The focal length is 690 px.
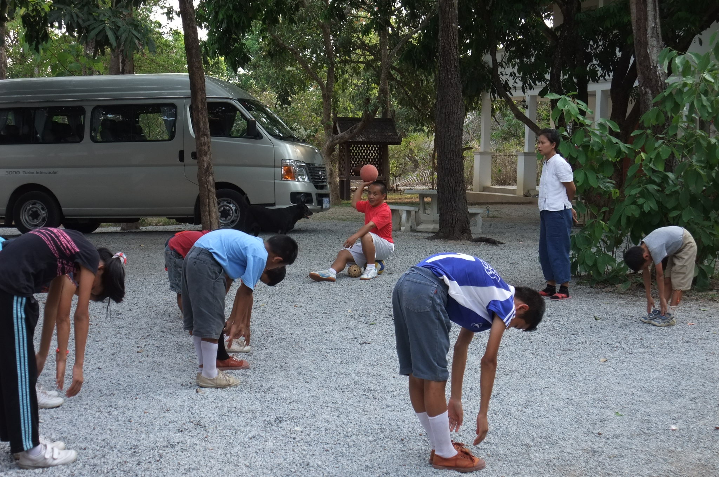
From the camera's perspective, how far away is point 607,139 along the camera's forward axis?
703cm

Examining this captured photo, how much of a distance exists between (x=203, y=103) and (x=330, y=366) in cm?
460

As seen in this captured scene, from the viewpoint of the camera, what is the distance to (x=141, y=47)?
1864cm

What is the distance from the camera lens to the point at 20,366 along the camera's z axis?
3199 mm

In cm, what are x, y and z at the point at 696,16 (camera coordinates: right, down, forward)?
(559, -368, 1141)

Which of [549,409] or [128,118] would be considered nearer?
[549,409]

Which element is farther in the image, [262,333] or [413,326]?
[262,333]

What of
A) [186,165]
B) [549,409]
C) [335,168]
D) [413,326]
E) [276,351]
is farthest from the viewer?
[335,168]

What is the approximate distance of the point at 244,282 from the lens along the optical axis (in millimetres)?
4273

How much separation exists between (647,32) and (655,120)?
1.68 metres

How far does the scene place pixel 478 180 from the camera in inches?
881

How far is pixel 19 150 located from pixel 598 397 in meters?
10.8

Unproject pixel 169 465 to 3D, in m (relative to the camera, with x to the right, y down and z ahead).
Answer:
(-0.94, 1.12, 3.40)

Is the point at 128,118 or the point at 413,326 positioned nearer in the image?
the point at 413,326

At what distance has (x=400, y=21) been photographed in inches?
735

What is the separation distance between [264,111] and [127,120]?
7.76 feet

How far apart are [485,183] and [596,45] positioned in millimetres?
8510

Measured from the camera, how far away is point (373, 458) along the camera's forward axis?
3518 millimetres

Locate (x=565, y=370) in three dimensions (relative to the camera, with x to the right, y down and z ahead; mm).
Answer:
(1483, 954, 4969)

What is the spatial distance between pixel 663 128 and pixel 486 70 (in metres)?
6.62

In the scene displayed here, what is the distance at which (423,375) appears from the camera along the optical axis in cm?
315

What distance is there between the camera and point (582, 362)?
5145mm

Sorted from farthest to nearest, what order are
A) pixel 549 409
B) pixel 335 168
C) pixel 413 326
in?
pixel 335 168
pixel 549 409
pixel 413 326
